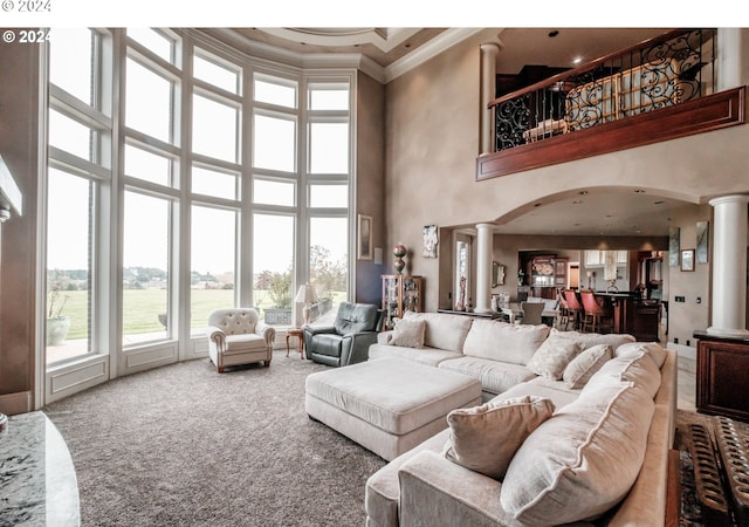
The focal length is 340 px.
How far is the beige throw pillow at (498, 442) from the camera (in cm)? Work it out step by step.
Edge pixels: (447, 415), (552, 415)
Physical size ≈ 36.9 cm
Apparent size = 552 − 447 = 105 px
Distance from the camera = focal length × physical size ÷ apparent size = 340 × 36.9 ÷ 105 = 119.5 cm
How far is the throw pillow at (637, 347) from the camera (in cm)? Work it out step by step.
Edge pixels: (617, 347), (665, 360)
Physical size ≈ 36.8 cm
Apparent size = √((665 − 617)² + (360 − 347)²) = 50 px
Distance from the camera = focal length × physical size ÷ apparent size = 340 × 36.8 ÷ 50 = 250.2 cm
